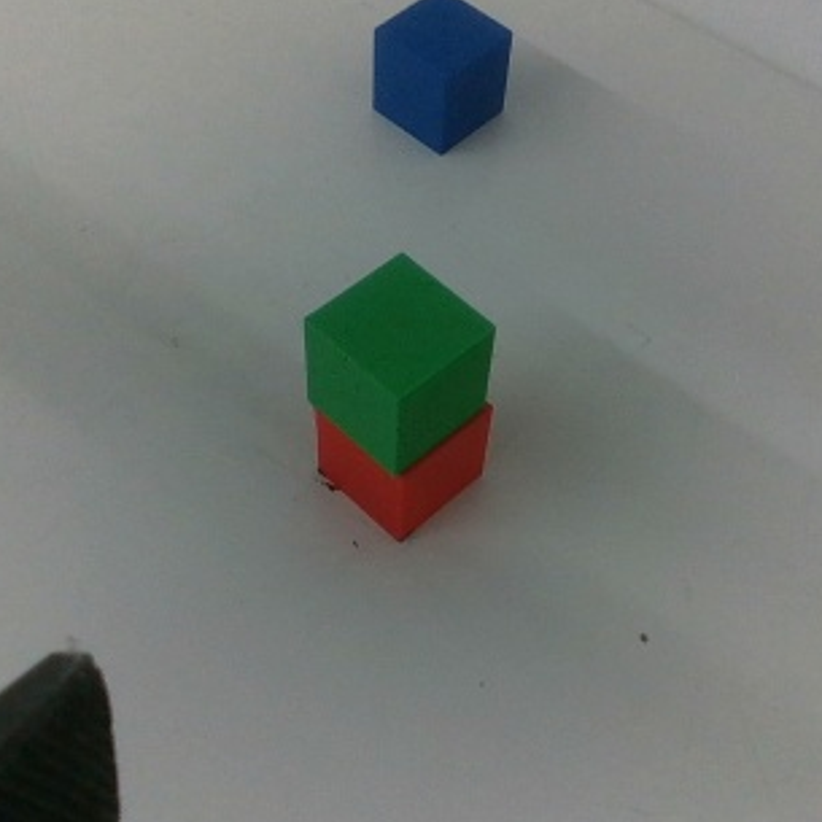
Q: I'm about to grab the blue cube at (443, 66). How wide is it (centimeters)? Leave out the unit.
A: 7.7
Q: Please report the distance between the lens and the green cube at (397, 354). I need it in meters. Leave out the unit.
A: 0.427
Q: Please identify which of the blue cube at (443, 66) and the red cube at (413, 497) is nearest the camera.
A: red cube
